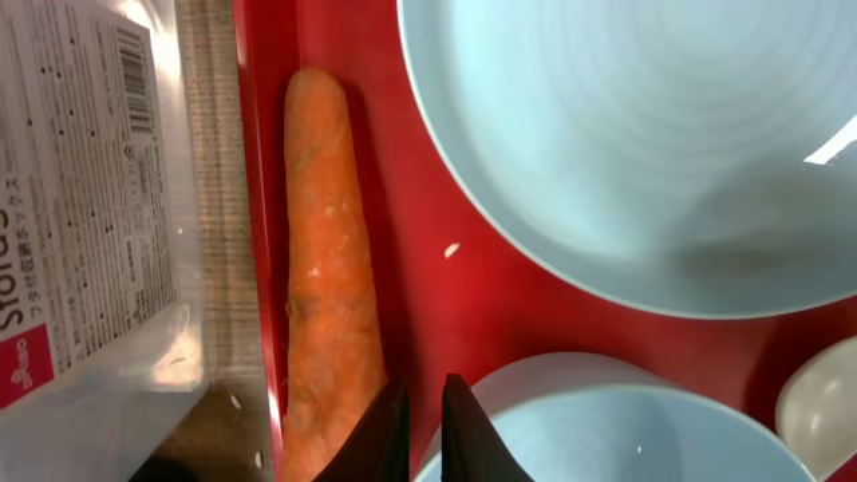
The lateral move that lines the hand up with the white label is seven centimetres left.
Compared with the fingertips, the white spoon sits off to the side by thirteen centimetres right.
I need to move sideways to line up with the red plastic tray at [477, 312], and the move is two centimetres right.
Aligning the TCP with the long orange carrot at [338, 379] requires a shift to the left.
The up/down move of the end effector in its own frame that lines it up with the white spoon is four centimetres down.
